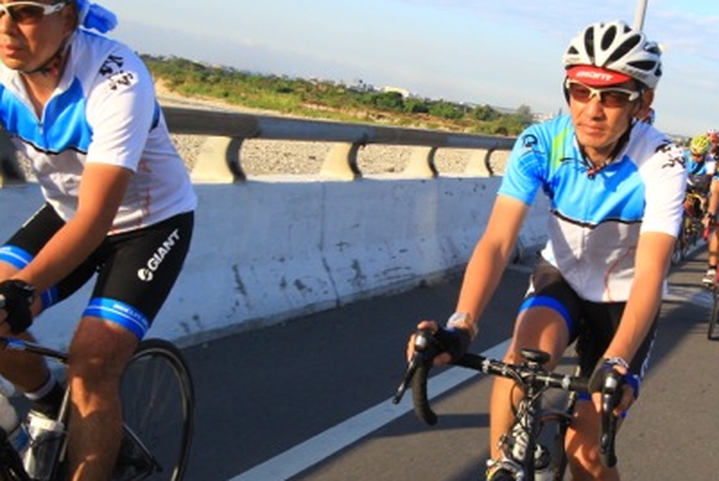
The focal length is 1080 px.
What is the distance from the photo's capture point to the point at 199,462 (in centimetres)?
497

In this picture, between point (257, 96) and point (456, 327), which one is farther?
point (257, 96)

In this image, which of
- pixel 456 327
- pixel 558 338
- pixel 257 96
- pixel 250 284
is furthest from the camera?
pixel 257 96

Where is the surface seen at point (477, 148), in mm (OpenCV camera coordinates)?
(1438, -1116, 13084)

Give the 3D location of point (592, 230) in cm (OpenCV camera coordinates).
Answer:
(81, -4, 369)

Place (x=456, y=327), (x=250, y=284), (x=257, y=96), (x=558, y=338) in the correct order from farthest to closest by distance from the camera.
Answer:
(x=257, y=96) > (x=250, y=284) > (x=558, y=338) > (x=456, y=327)

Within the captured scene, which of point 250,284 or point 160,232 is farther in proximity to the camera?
point 250,284

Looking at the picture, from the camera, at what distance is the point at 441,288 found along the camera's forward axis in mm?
10588

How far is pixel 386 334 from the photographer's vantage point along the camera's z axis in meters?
8.12

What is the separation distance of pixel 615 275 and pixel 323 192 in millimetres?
5393

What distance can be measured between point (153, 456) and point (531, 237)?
11.4m

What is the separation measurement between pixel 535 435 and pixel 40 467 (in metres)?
1.59

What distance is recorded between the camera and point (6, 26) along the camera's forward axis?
3.36 m

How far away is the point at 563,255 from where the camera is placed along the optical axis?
12.5 feet

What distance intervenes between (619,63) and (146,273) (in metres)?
1.69

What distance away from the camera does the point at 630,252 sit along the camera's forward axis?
371 cm

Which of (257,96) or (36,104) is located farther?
(257,96)

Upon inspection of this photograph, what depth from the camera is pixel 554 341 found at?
3.54 meters

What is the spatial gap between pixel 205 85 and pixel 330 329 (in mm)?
60727

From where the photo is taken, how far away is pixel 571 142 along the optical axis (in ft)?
12.0

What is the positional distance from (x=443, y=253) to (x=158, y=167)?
24.8 feet

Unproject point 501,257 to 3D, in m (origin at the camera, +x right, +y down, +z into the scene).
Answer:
(0.46, 0.05, 3.47)

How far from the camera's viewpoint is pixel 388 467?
520 cm
